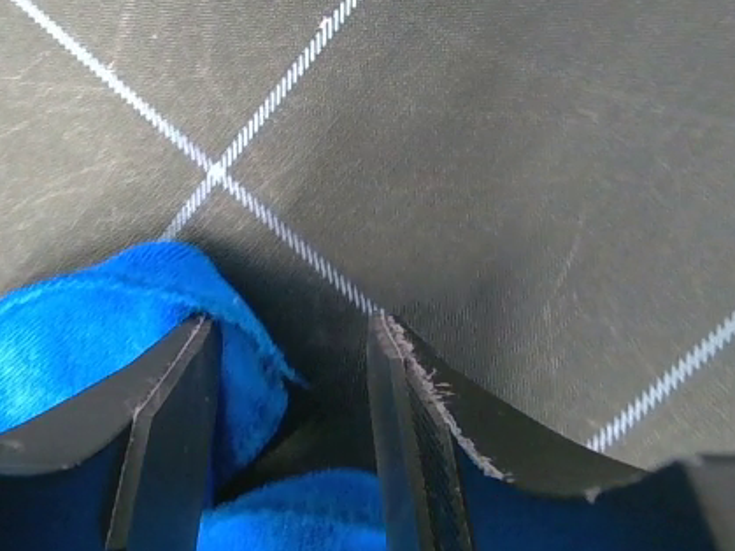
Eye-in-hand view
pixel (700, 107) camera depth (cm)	13.9
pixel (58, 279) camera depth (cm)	15.7
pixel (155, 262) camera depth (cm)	15.1
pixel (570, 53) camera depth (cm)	14.0
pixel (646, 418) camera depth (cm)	15.5
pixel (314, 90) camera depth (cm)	14.9
